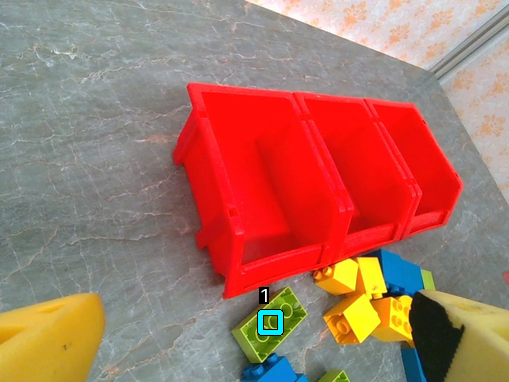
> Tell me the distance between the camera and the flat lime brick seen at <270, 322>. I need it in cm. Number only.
27.7
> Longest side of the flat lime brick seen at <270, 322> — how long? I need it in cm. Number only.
6.7
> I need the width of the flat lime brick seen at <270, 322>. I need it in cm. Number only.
3.5
